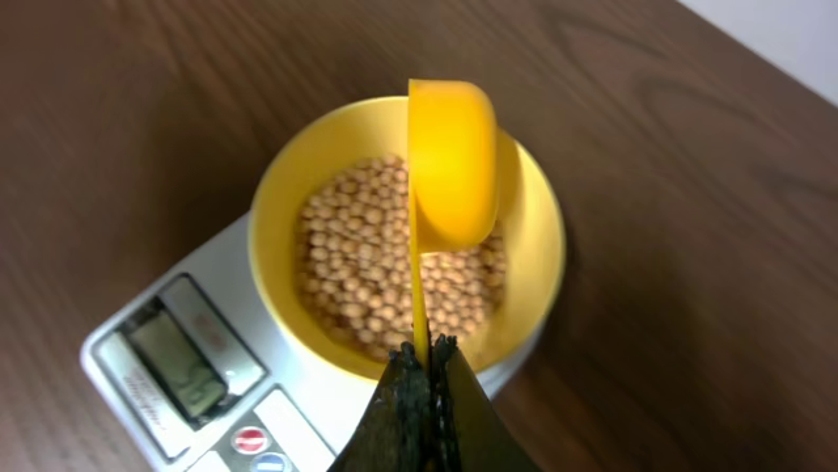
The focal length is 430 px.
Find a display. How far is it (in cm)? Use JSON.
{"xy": [187, 375], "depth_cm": 19.4}
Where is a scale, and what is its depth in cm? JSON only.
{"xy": [228, 404], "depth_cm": 19.0}
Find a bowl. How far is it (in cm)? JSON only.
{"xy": [359, 133], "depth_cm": 19.5}
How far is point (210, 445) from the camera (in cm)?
18.5
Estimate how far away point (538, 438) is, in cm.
21.5
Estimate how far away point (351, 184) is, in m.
0.20
